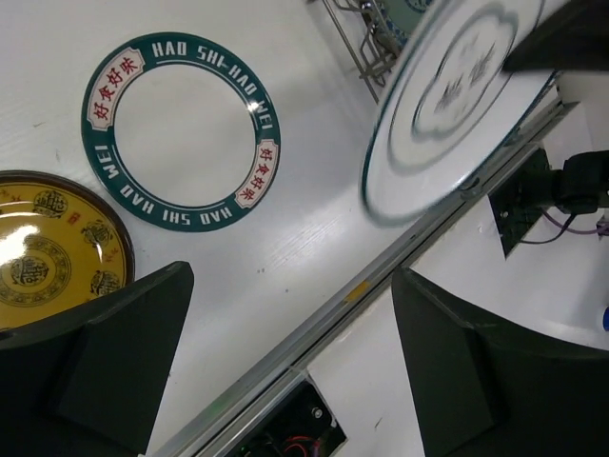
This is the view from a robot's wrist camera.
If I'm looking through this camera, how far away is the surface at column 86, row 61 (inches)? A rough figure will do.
Roughly 12 in from the viewpoint.

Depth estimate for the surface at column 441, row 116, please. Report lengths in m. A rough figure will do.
It's about 0.21 m away.

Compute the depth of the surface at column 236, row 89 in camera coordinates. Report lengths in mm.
Around 367 mm.

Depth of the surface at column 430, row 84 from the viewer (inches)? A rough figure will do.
The camera is 7 in from the surface at column 430, row 84.

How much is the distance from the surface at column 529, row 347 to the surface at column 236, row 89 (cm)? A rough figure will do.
36 cm or so.

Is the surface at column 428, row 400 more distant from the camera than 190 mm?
no

